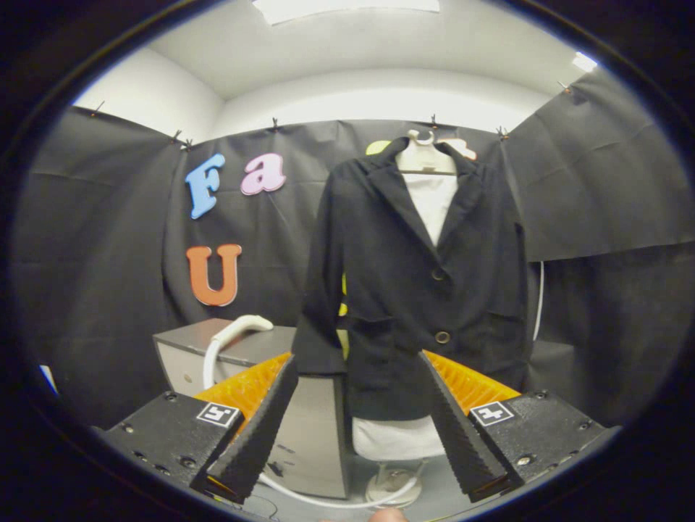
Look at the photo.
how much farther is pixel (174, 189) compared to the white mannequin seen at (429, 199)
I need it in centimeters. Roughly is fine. About 46 cm.
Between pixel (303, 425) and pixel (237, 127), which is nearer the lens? Pixel (303, 425).
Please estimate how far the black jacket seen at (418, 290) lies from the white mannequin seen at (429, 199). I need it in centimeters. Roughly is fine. About 21 cm.
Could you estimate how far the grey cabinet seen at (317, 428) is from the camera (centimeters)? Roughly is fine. About 41 cm.
